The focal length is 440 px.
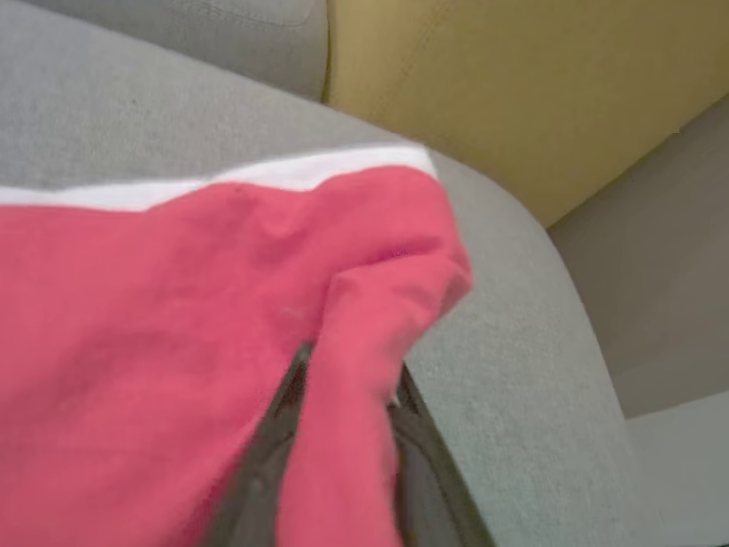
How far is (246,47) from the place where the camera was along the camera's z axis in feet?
1.266

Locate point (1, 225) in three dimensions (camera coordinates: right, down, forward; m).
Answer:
(-0.124, -0.017, 0.143)

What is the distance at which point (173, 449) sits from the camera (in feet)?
0.394

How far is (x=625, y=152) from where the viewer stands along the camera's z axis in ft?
1.493

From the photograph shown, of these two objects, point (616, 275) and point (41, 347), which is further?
point (616, 275)

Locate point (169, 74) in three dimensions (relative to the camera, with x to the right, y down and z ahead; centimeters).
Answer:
(-10.3, -10.5, 23.5)

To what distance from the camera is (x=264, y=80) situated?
15.96 inches

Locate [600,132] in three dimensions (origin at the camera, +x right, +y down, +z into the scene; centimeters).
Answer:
(21.6, -12.9, 42.7)

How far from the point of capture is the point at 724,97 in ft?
1.440

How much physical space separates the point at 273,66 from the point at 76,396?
360mm

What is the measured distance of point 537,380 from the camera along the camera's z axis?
24.0cm

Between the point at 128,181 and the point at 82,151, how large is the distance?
22 millimetres

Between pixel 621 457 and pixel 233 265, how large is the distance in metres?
0.240

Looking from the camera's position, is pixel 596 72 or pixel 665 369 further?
pixel 665 369

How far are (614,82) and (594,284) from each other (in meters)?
0.226

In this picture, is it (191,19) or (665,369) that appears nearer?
(191,19)

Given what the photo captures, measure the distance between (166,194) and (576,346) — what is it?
10.02 inches

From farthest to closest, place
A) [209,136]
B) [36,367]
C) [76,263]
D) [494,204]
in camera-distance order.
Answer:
[494,204] > [209,136] > [76,263] > [36,367]

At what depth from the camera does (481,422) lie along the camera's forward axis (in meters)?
0.200

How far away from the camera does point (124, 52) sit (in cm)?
22.9

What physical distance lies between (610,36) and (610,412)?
0.275 metres

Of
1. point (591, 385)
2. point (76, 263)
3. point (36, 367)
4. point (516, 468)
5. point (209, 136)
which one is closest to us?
point (36, 367)

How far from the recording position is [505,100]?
38.5 centimetres
